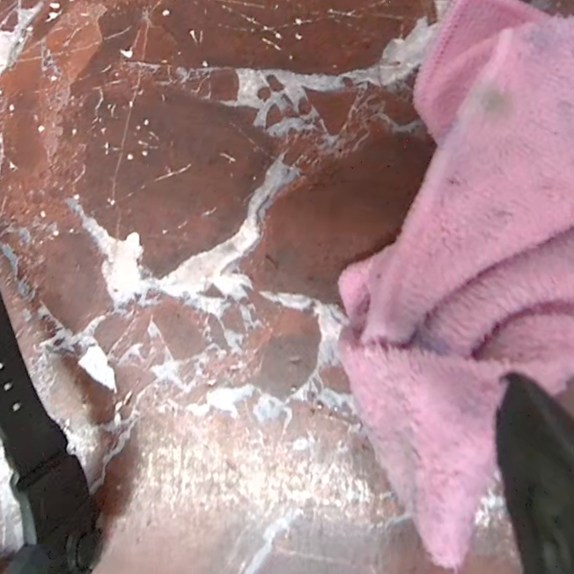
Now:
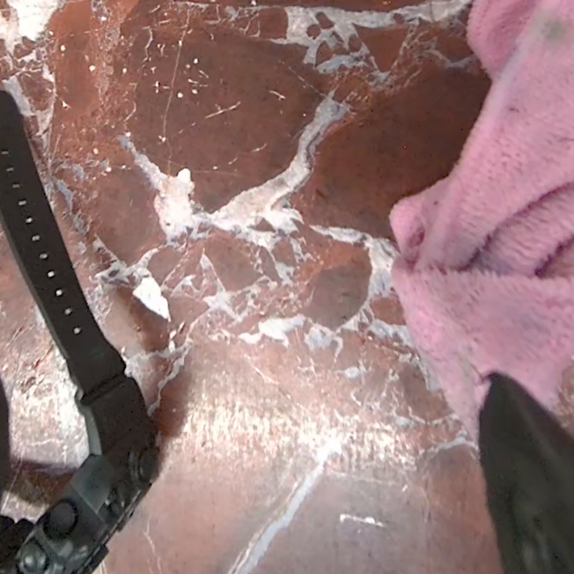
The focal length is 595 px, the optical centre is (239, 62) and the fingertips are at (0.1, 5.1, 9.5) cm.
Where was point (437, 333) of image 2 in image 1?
[380, 410]
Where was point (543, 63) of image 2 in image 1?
[483, 135]
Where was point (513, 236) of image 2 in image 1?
[451, 314]
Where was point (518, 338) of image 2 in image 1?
[455, 423]
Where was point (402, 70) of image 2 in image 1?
[351, 134]
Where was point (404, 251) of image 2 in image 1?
[352, 319]
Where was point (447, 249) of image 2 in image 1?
[389, 325]
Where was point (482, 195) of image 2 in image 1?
[422, 271]
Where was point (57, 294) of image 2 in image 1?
out of view
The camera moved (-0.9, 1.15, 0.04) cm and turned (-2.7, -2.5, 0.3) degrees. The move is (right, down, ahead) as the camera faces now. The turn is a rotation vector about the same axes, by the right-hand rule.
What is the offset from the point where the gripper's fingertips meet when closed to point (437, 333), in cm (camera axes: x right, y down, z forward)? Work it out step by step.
In image 1: (380, 410)
Lens distortion: small
With the camera's turn undone = (380, 410) rotated by (2.7, 2.5, -0.3) degrees = (405, 376)
Parallax in y = 376 - 333 = 43 px
Pixels from centre = 376 - 62 = 314 px
Depth = (focal length × move down - pixels from centre × move ahead) / parallax = (595 × 1.15 - 314 × 0.04) / 43 = (684.25 - 12.56) / 43 = 671.69 / 43 = 15.6 cm
Right of the camera ≈ 5.2 cm
Down from the camera ≈ 6.6 cm
Offset = (right, down, depth) - fingertips = (5.2, 6.6, 15.6) - (0.1, 5.1, 9.5) = (5.1, 1.5, 6.1) cm
Would the fingertips close on that exact spot? no
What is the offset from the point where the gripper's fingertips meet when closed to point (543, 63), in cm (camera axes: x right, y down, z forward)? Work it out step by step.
In image 1: (483, 135)
Lens distortion: small, but non-square pixels can throw off triangulation
Depth by eye ≈ 17.7 cm
Right of the camera = (x - centre x) × depth / focal length = (543 - 239) × 17.7 / 595 = 9.0 cm
Down from the camera = (y - centre y) × depth / focal length = (63 - 62) × 17.7 / 595 = 0.0 cm
Offset = (right, down, depth) - fingertips = (9.0, 0.0, 17.7) - (0.1, 5.1, 9.5) = (8.9, -5.1, 8.2) cm
Would the fingertips close on that exact spot? no
